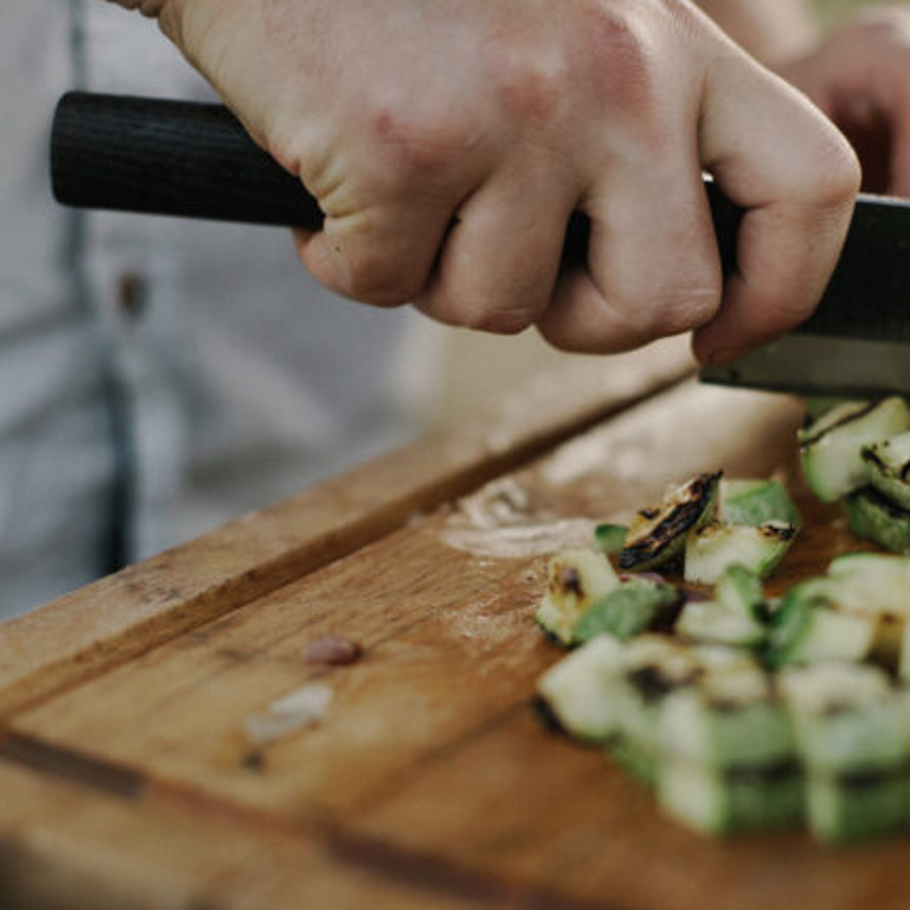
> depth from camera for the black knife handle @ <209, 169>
0.380 m
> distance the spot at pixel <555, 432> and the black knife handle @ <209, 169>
0.115 m
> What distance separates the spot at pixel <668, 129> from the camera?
0.355 m
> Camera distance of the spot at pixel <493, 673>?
0.350 m
